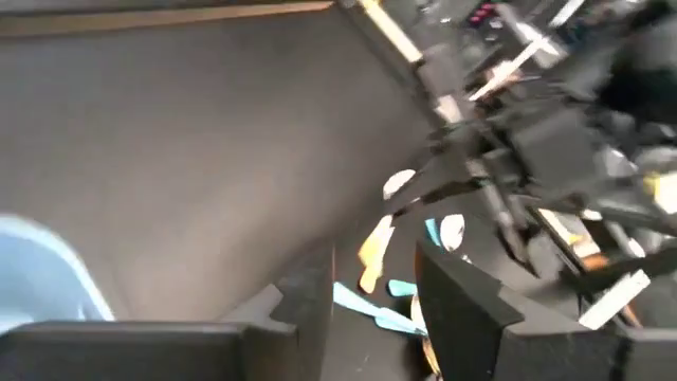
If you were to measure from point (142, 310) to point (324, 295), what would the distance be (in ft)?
0.623

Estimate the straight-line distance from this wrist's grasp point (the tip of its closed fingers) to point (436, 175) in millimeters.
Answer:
155

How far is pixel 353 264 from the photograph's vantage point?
0.341 m

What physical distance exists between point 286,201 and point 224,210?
2.44 inches

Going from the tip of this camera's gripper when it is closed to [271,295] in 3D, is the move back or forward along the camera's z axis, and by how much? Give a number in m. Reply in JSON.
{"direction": "back", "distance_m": 0.042}

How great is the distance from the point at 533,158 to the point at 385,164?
258mm

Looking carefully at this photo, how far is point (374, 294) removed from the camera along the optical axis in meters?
0.339

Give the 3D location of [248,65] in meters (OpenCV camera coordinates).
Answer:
(-0.106, -0.146, 0.386)

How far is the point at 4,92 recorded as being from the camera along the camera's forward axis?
0.227 m

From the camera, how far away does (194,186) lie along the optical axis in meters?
0.277

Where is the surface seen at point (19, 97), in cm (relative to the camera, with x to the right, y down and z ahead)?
(-21.9, -6.6, 23.1)

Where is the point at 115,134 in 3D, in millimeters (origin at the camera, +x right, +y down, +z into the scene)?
(-172, -45, 258)

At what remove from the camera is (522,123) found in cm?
21.3

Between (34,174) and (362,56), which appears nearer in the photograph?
(34,174)

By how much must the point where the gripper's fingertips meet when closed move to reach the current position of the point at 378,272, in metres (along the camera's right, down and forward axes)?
(0.028, 0.062, 0.245)

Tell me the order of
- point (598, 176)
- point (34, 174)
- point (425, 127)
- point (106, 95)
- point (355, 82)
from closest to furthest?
point (598, 176) < point (34, 174) < point (106, 95) < point (355, 82) < point (425, 127)

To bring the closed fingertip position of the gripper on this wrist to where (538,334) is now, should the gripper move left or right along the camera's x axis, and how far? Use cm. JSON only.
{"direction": "right", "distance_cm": 2.0}

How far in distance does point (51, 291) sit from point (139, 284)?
0.202 ft

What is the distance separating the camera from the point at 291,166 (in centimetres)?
35.3

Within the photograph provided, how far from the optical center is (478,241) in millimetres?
508

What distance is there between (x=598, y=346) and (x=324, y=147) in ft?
1.210

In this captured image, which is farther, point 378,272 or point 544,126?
point 378,272

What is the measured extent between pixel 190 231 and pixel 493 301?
0.241 meters

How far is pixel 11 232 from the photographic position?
0.458 ft

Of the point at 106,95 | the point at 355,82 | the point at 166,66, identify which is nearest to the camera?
the point at 106,95

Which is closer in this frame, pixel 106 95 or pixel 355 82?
pixel 106 95

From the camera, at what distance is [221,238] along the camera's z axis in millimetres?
271
